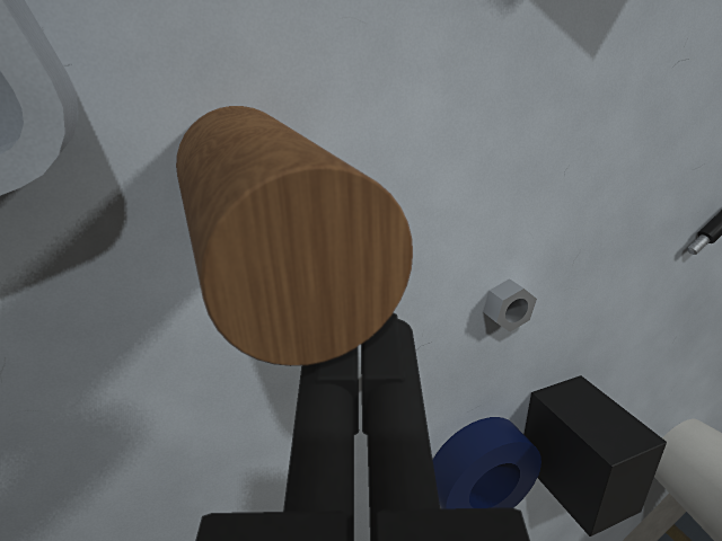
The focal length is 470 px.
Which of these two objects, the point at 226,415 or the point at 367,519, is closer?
the point at 226,415

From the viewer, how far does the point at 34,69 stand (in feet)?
0.325

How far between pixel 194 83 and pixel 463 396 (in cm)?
18.3

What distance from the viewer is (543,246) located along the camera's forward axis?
0.213m

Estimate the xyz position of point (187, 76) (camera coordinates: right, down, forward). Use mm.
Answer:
(-49, -55, 132)

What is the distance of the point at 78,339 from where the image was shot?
0.494 ft

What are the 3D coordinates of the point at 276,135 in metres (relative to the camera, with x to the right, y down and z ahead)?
(-0.017, -0.028, 0.096)

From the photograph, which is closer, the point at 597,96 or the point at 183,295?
the point at 183,295

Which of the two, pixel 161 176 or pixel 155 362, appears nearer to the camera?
pixel 161 176

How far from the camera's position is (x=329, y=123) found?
0.501ft

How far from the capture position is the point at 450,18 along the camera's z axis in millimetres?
153

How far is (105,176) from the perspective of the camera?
134mm

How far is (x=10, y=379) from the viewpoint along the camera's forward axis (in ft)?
0.484

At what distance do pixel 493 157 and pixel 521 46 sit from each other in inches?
1.55

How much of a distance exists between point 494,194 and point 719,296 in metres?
0.199

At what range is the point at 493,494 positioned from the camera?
259mm

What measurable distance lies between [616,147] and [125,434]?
9.09 inches
